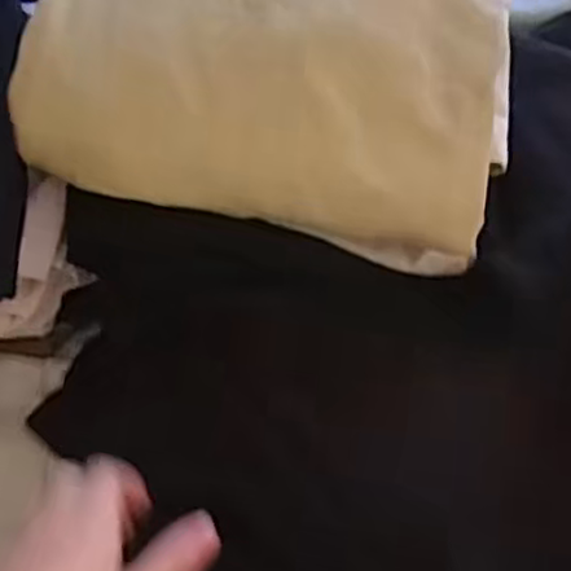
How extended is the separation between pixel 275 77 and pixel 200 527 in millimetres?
253

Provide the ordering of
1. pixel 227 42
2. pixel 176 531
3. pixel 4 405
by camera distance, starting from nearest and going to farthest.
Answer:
1. pixel 176 531
2. pixel 227 42
3. pixel 4 405

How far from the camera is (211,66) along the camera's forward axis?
20.51 inches

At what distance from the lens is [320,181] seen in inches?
20.36

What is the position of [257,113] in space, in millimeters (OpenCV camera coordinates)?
(-16, -99, 516)

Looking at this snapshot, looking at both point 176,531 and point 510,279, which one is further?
point 510,279

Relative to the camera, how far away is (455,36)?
52.6 centimetres

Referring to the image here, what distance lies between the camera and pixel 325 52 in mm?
518

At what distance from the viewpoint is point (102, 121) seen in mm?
522

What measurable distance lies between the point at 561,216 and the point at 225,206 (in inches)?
8.24

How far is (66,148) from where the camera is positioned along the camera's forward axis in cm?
53.0

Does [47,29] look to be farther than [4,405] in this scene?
No

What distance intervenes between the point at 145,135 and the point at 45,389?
0.19 meters

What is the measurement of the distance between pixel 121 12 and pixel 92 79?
4.6 centimetres

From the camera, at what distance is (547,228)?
55.8 cm

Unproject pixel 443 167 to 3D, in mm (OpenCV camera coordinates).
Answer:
(93, -69, 524)

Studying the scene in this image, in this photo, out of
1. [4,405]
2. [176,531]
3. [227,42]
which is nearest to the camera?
[176,531]

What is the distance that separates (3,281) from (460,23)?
1.023ft

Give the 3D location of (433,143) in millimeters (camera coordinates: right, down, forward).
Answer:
(87, -84, 524)

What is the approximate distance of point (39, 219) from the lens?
57.3 cm

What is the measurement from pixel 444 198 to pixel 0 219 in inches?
10.34

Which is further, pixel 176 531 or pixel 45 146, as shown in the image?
pixel 45 146

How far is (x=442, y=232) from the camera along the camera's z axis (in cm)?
53.3
